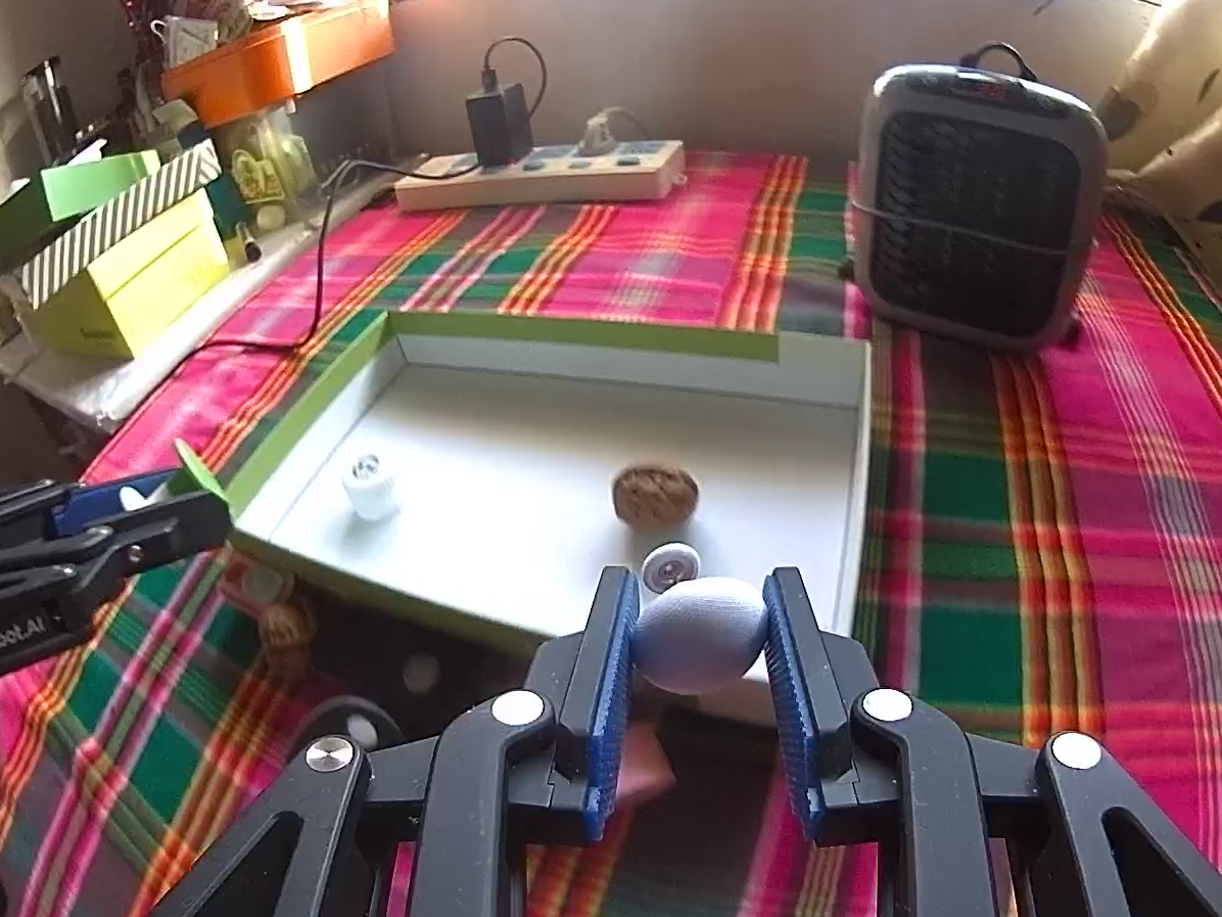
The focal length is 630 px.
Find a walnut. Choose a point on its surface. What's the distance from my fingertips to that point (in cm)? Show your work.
Where the fingertips would meet: pixel (697, 602), depth ≈ 12.9 cm
Walnut: pixel (656, 497), depth ≈ 21.0 cm
Ahead = object depth − fingertip depth = 21.0 − 12.9 = 8.1 cm
Right of the fingertips ≈ -1.3 cm
Down from the fingertips ≈ -1.4 cm
Total distance = √(ahead² + right² + down²) = √(8.1² + (-1.3)² + (-1.4)²) = 8.3 cm
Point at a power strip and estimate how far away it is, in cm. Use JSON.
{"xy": [539, 178], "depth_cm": 45.5}
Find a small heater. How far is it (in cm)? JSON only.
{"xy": [980, 214], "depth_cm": 24.4}
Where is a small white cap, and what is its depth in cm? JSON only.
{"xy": [368, 483], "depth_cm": 22.4}
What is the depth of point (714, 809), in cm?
15.2
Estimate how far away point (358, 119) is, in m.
0.56
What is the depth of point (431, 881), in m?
0.05
